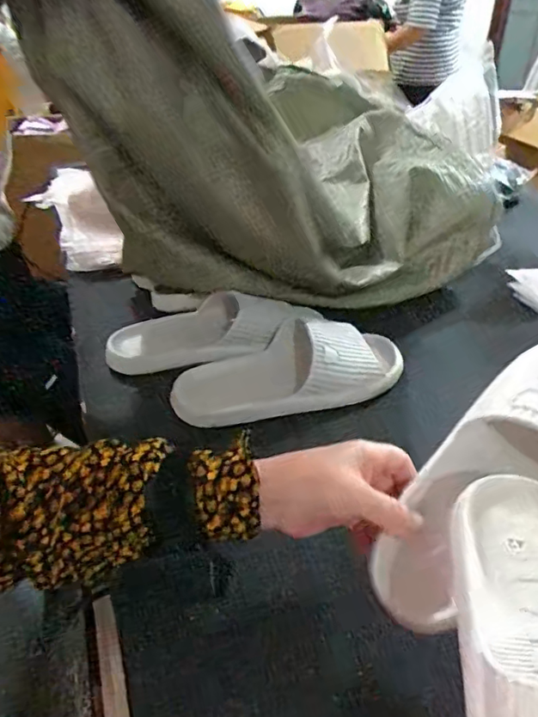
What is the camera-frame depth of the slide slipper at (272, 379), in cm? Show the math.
Edges: (170, 393), (401, 354)
Real size parallel to the image plane ≈ 26.6 cm
Apparent size = √((401 - 170)² + (393 - 354)²) = 234 px
Focal length ≈ 560 px
Distance from the camera = focal length · real size / apparent size = 560 · 26.6 / 234 = 63.7 cm
